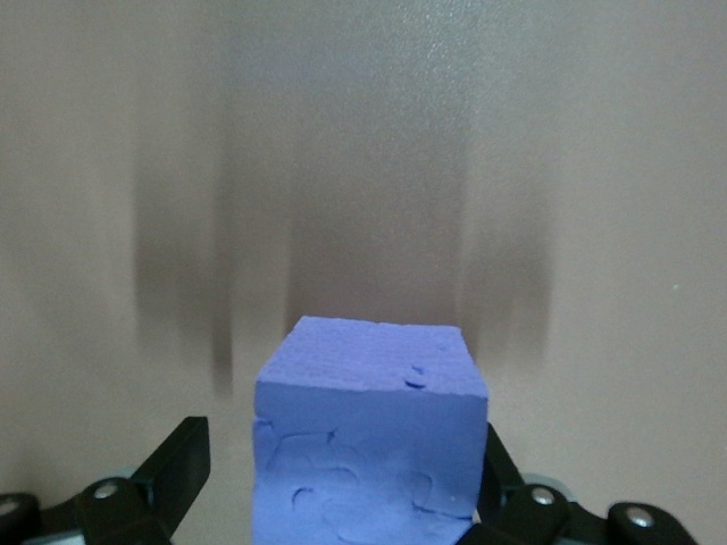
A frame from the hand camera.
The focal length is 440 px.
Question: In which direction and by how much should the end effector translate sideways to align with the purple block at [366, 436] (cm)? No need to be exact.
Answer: 1 to the right

